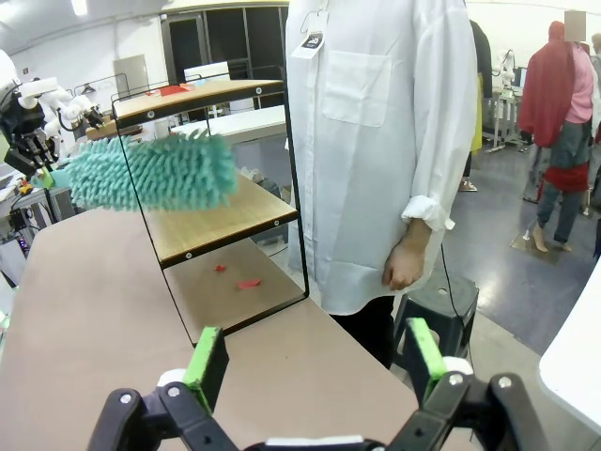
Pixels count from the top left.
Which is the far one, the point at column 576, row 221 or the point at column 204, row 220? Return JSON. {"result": "point at column 576, row 221"}
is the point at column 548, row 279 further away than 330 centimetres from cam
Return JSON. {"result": false}
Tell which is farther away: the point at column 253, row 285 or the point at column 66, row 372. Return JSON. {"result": "point at column 253, row 285"}
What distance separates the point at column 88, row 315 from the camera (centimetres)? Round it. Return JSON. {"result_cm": 55}
